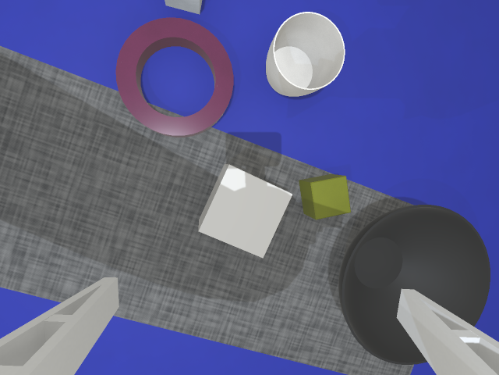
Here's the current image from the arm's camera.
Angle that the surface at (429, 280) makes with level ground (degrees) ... 49
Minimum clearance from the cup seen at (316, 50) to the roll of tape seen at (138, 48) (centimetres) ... 3.4
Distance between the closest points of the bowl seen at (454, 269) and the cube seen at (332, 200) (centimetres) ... 2.0
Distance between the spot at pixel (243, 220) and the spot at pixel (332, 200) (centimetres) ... 9.8
